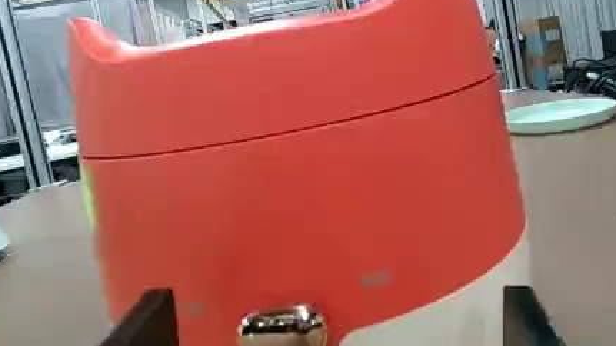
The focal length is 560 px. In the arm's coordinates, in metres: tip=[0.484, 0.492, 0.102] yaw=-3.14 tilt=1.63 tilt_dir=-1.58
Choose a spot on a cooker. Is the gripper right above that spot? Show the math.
Cooker: pixel (332, 240)
Spot straight below the gripper: (344, 292)
Offset right in the image ≈ -0.001 m
Offset up in the image ≈ 0.006 m
Image right, in the arm's axes = (cos(yaw), sin(yaw)) = (cos(-3.14), sin(-3.14)) = (-1.000, -0.002)
Image up, in the arm's axes = (-sin(yaw), cos(yaw)) = (0.002, -1.000)
Move = offset right · image right + offset up · image up = -0.001 · (-1.000, -0.002) + 0.006 · (0.002, -1.000) = (0.001, -0.006) m
Goal = tip + move = (0.484, 0.492) + (0.001, -0.006) = (0.485, 0.486) m
Length of the move = √(0.001² + (-0.006)²) = 0.006 m
Lined up (within 0.02 m)? 0.006 < 0.02, so yes
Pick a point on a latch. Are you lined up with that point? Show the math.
Latch: pixel (283, 342)
Spot straight below the gripper: (344, 292)
Offset right in the image ≈ -0.019 m
Offset up in the image ≈ 0.000 m
Image right, in the arm's axes = (cos(yaw), sin(yaw)) = (cos(-3.14), sin(-3.14)) = (-1.000, -0.002)
Image up, in the arm's axes = (-sin(yaw), cos(yaw)) = (0.002, -1.000)
Move = offset right · image right + offset up · image up = -0.019 · (-1.000, -0.002) + 0.000 · (0.002, -1.000) = (0.019, 0.000) m
Goal = tip + move = (0.484, 0.492) + (0.019, 0.000) = (0.503, 0.492) m
Length of the move = √(0.019² + 0.000²) = 0.019 m
Lined up (within 0.02 m)? 0.019 < 0.02, so yes
